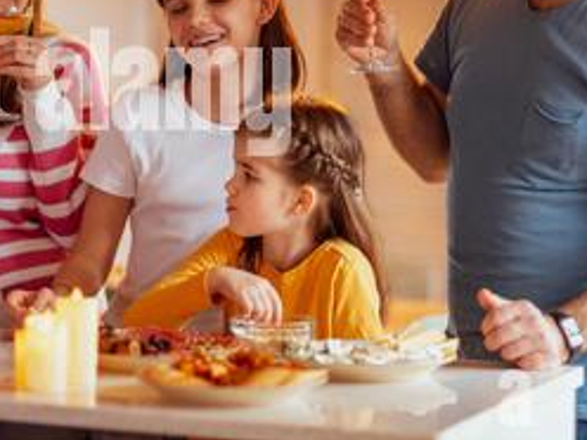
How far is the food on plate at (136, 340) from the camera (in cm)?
264.5
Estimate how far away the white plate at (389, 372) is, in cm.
247.3
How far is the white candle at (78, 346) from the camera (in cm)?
242.4
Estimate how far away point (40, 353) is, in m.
2.393
